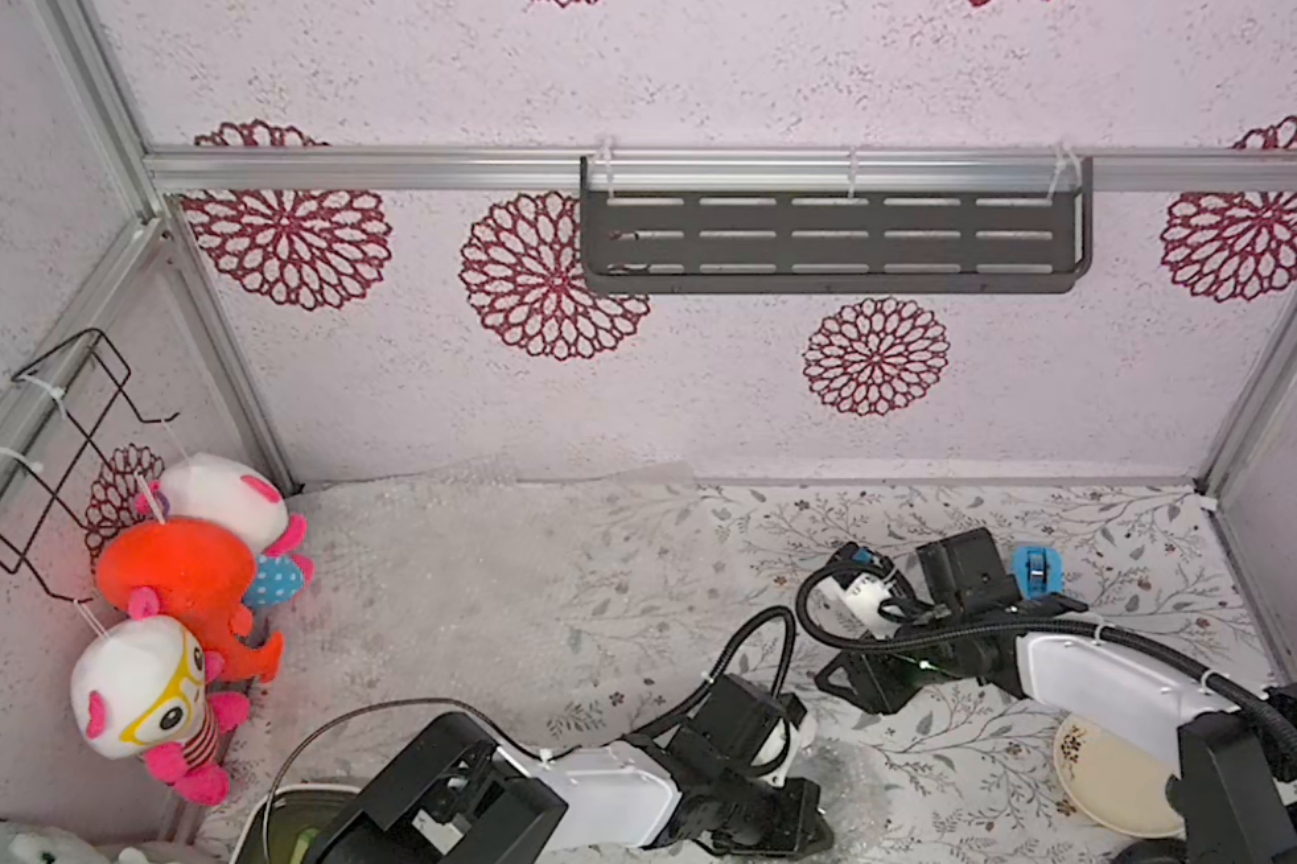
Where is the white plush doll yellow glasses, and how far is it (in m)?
(139, 687), 0.814 m
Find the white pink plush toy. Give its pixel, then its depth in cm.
(230, 493), 96.1 cm
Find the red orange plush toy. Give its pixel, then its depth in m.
(188, 571), 0.898 m
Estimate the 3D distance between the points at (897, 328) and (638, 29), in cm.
42.8
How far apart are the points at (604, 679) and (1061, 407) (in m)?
0.65
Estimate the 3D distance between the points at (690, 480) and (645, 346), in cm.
19.4
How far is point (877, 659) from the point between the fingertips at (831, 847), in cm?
19.4
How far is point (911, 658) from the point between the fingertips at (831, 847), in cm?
20.8
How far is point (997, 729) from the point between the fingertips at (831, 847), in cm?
23.0
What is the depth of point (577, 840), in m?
0.62
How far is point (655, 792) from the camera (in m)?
0.68
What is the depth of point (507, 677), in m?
1.05
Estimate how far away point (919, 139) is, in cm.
94.6
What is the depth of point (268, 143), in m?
0.94
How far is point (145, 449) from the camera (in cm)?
98.8
